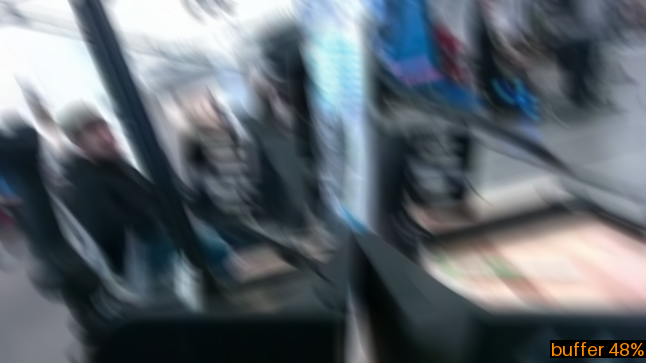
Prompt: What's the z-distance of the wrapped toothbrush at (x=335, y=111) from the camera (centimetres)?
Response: About 13.3 centimetres.

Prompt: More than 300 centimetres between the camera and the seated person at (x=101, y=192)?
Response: No.

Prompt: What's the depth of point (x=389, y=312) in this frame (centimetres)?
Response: About 6.5 centimetres.

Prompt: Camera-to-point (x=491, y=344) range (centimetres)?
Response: About 3.5 centimetres.

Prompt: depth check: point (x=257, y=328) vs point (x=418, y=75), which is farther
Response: Point (x=418, y=75).

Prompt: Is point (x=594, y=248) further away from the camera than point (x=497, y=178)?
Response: No.

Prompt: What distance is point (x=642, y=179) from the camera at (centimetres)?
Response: About 236.5 centimetres.

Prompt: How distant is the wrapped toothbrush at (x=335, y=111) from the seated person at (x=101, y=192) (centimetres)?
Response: About 137.8 centimetres.

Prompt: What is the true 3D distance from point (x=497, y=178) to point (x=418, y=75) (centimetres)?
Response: About 252.4 centimetres.

